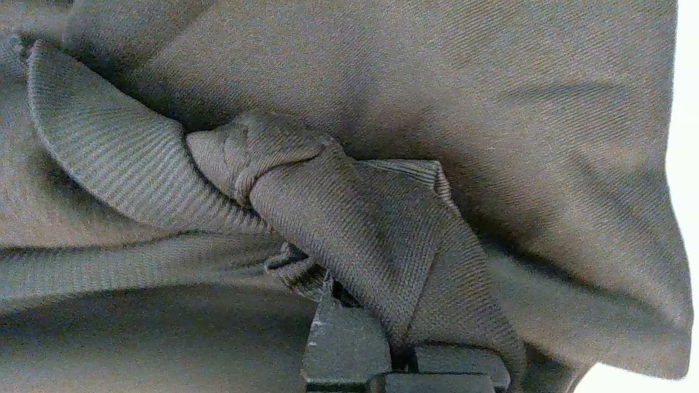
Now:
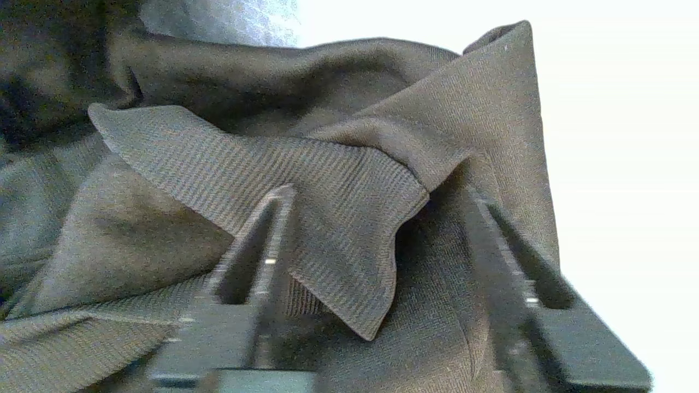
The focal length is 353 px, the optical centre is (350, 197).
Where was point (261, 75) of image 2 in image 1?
out of view
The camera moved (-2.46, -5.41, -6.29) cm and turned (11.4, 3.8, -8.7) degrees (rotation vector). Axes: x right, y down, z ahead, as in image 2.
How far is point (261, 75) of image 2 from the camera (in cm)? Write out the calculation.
Same point in image 1: out of view, so can't triangulate
Depth by eye: about 14.9 cm
